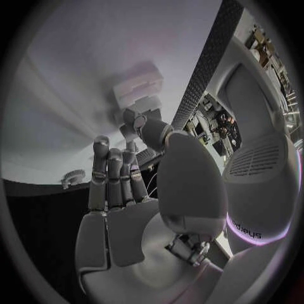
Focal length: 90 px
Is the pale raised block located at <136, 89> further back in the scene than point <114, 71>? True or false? true
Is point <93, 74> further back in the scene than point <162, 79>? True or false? false
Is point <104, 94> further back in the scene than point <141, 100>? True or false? false
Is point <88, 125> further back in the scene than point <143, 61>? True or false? true
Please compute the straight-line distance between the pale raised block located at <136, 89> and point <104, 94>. approximately 3.7 cm
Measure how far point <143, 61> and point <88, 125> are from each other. approximately 9.0 cm
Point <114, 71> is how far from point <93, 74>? approximately 1.9 cm
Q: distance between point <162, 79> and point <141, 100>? approximately 3.5 cm
